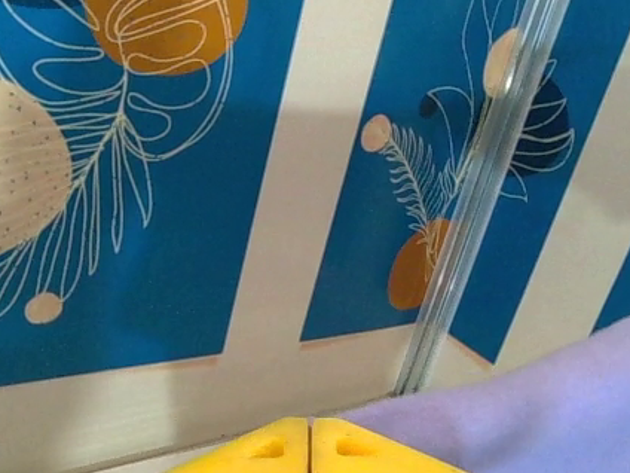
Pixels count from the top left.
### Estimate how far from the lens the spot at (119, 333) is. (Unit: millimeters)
645 mm

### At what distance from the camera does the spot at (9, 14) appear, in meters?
0.459 m

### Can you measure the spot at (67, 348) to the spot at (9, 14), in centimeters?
33.6 cm

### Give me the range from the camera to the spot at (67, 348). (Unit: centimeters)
61.3 cm

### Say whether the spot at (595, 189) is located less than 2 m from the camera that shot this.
Yes

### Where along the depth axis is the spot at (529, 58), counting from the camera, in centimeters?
85.3 cm

